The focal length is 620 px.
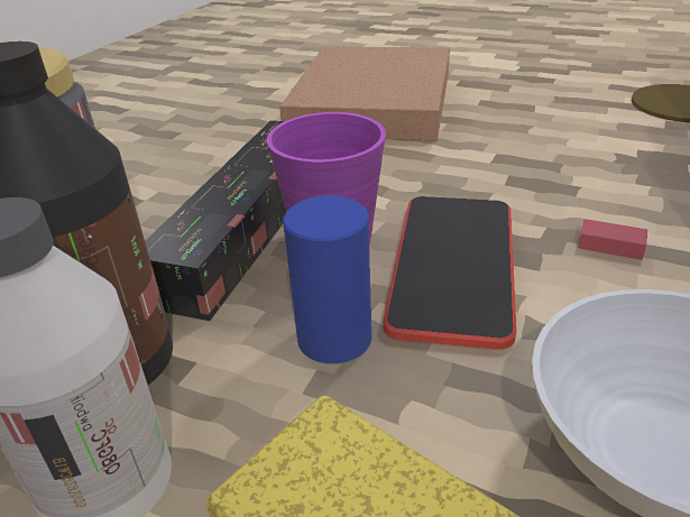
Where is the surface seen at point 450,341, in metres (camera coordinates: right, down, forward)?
(0.058, 0.046, 0.340)

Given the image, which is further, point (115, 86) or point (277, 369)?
point (115, 86)

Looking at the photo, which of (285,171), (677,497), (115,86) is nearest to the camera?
(677,497)

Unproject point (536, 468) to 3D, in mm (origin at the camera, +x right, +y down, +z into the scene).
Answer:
(86, 94, 276)

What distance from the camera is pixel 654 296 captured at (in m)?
0.30

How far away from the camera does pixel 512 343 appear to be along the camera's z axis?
33.8 cm

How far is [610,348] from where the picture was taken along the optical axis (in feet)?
1.01

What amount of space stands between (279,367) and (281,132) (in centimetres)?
15.6

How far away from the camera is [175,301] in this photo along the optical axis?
0.37m

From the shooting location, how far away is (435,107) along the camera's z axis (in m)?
0.55

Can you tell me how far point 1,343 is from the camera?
20.1cm

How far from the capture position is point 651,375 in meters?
0.30

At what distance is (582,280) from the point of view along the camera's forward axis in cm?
38.4

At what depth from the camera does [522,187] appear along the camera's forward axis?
0.48 metres

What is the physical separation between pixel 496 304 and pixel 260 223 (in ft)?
0.54

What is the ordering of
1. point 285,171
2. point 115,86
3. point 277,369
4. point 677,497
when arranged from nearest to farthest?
point 677,497, point 277,369, point 285,171, point 115,86

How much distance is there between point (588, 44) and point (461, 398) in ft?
2.03

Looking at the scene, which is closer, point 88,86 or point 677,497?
point 677,497

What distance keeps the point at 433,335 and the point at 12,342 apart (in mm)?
210

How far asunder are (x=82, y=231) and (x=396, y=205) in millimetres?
255

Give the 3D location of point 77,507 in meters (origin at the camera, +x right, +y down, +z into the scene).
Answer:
(-0.106, 0.099, 0.245)

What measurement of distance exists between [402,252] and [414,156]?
0.16m

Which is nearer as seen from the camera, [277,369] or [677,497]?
[677,497]
